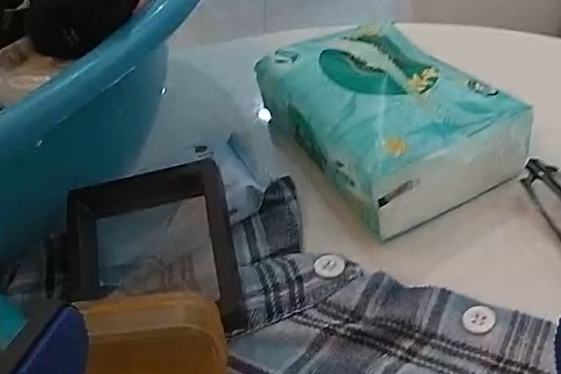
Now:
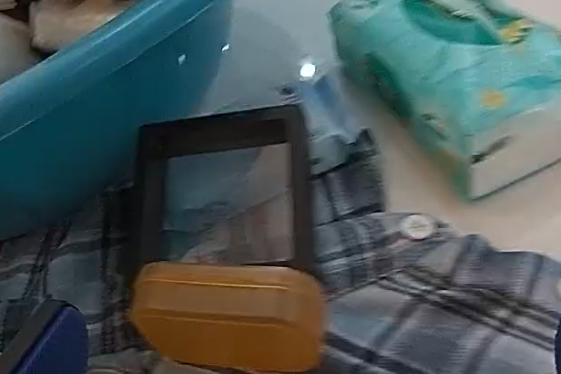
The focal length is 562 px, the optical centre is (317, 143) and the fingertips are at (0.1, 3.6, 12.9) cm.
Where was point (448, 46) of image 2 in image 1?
[357, 97]
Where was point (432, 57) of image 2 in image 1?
[341, 108]
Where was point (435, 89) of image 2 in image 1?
[343, 138]
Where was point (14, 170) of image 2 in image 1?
out of view
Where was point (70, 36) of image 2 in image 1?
[13, 94]
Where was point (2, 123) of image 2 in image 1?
out of view
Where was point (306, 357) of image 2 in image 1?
out of view
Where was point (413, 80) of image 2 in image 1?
[324, 130]
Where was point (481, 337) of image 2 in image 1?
[386, 365]
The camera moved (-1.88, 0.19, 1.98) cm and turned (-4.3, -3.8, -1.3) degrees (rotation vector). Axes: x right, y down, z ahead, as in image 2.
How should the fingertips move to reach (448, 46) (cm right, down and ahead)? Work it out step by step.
In image 1: (357, 97)
Lens distortion: too large to triangulate
Depth by eye ≈ 22.5 cm
Right of the camera ≈ 5.4 cm
Down from the camera ≈ -4.0 cm
From the fingertips = (right, down, depth) - fingertips = (5.4, -4.0, 22.5) - (0.1, 3.6, 12.9) = (5.3, -7.6, 9.6) cm
Would the fingertips close on that exact spot? no
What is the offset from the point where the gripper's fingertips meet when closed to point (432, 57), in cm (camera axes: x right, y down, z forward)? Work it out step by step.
In image 1: (341, 108)
Lens distortion: small
Corrected for the turn = (341, 108) rotated by (4.3, 3.8, 1.3) degrees = (380, 66)
Parallax in x = 380 - 432 = -52 px
Pixels from centre = 380 - 317 = 63 px
Depth = (focal length × move right - pixels from centre × move ahead) / parallax = (562 × (-1.88) - 63 × 1.98) / (-52) = (-1056.56 - 124.74) / (-52) = -1181.3 / (-52) = 22.7 cm
Right of the camera = (x - centre x) × depth / focal length = (432 - 317) × 22.7 / 562 = 4.6 cm
Down from the camera = (y - centre y) × depth / focal length = (57 - 143) × 22.7 / 562 = -3.5 cm
From the fingertips = (right, down, depth) - fingertips = (4.6, -3.5, 22.7) - (0.1, 3.6, 12.9) = (4.5, -7.1, 9.8) cm
Would the fingertips close on that exact spot? no
